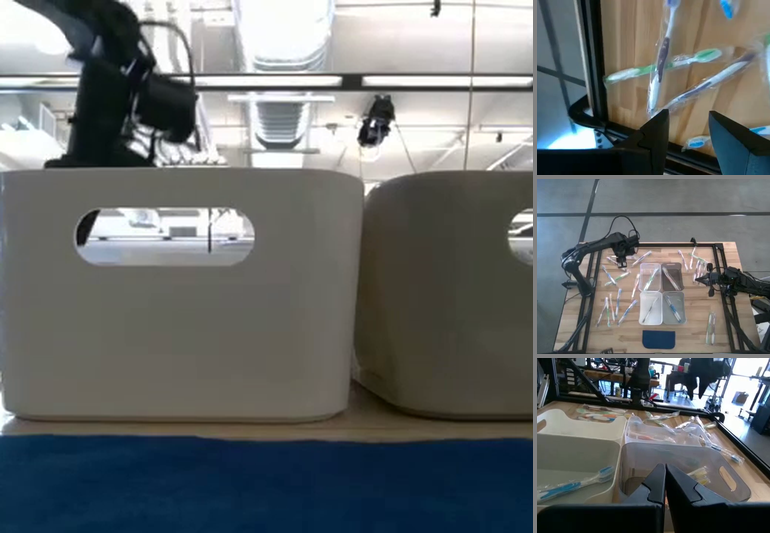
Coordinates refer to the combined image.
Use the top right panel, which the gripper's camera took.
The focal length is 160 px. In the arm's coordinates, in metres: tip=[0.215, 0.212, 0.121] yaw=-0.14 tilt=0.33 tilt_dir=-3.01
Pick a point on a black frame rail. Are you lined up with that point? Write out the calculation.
Black frame rail: at (591, 63)
Where the gripper would land: (710, 68)
Gap right in the image ~ -0.178 m
Gap up in the image ~ -0.002 m
Image right, in the arm's axes = (cos(yaw), sin(yaw)) = (cos(-0.14), sin(-0.14)) = (0.990, -0.140)
Image up, in the arm's axes = (-sin(yaw), cos(yaw)) = (0.140, 0.990)
Move = gap right * image right + gap up * image up = -0.178 * (0.990, -0.140) + (-0.002) * (0.140, 0.990) = (-0.176, 0.023) m
New position = tip + move = (0.215, 0.212) + (-0.176, 0.023) = (0.039, 0.235) m
Length of the move = sqrt((-0.176)**2 + 0.023**2) = 0.177 m
Lined up (within 0.02 m)? 0.177 >= 0.02, so no
